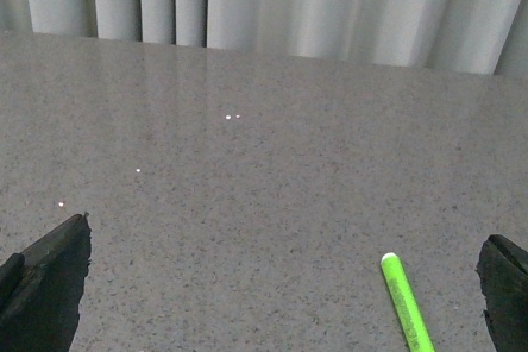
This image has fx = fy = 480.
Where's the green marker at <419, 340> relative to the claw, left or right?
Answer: Right
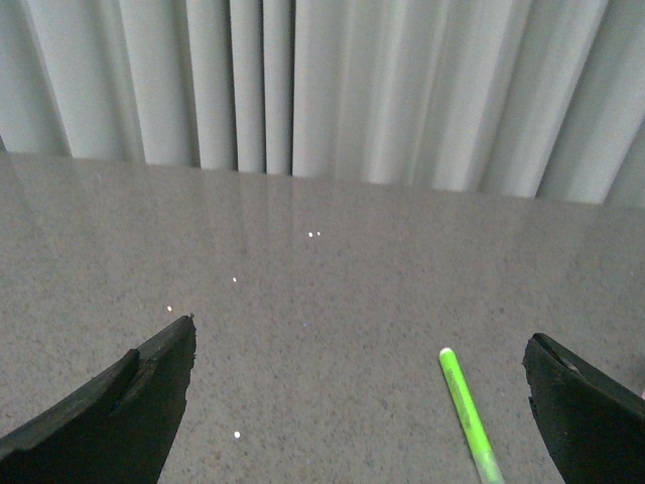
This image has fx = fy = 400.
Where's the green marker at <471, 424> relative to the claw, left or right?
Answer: Right
